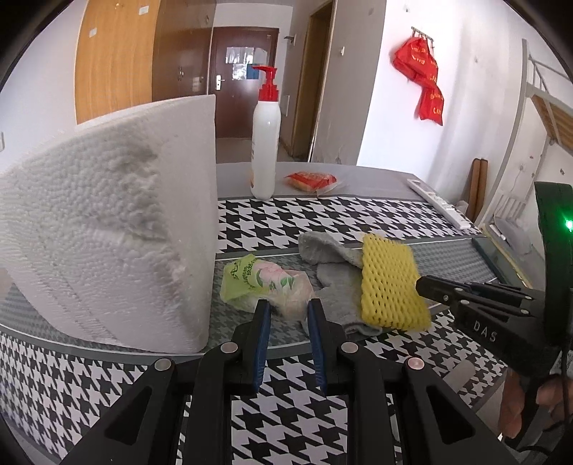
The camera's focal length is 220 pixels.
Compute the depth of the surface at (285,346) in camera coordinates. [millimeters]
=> ~165 millimeters
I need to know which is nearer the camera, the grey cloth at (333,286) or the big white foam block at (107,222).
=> The big white foam block
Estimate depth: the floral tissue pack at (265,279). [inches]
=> ~5 inches
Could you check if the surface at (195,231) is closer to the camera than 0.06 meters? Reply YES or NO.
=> NO
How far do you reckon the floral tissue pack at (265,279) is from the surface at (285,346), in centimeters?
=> ~8 centimeters
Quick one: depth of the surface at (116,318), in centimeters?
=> ~10 centimeters
